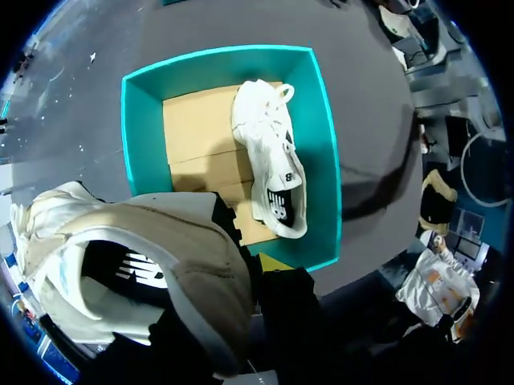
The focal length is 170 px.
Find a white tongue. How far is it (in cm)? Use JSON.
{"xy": [286, 178], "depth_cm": 24.1}
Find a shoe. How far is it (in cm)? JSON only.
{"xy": [261, 119], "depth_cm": 25.0}
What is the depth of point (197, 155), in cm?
32.3
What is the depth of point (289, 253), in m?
0.31
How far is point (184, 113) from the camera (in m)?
0.30
